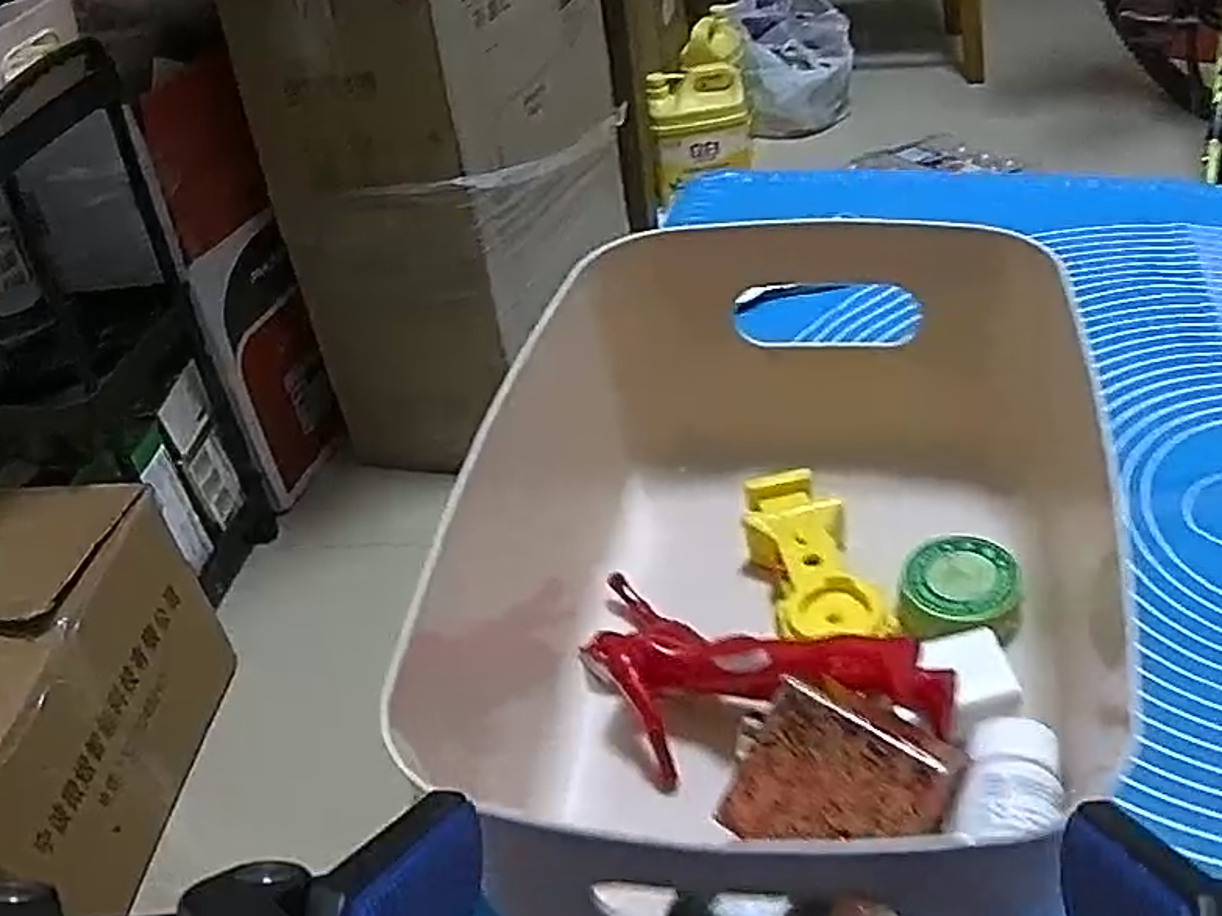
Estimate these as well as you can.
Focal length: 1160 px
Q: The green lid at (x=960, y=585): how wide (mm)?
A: Around 48 millimeters, I'd say.
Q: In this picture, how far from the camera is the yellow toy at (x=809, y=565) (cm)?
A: Estimated at 46.4 centimeters.
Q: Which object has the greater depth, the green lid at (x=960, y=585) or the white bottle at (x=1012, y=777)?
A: The green lid is the more distant one.
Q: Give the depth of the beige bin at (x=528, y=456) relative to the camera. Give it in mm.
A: Estimated at 406 millimeters.
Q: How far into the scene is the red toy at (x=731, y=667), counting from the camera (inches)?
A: 15.6 inches from the camera.
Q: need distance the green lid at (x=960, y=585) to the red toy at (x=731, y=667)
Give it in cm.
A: Roughly 10.1 centimeters in a straight line.
